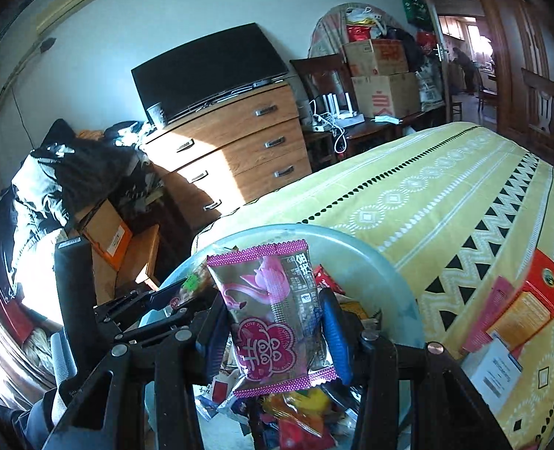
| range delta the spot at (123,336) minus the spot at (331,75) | -1206 mm |
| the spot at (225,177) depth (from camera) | 1103 mm |
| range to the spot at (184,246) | 1125 mm |
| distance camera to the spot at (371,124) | 1264 mm |
